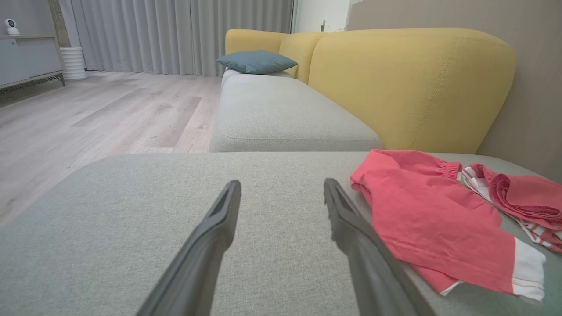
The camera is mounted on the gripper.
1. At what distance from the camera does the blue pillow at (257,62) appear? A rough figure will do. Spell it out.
one hundred fifty-seven centimetres
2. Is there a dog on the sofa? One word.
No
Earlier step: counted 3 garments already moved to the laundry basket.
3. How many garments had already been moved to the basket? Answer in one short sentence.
3 garments had already been moved to the laundry basket.
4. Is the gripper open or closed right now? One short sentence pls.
The gripper is open.
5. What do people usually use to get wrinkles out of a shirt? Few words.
An iron or a steamer
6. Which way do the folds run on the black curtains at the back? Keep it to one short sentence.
The curtains are grey, not black, and their folds run vertically.
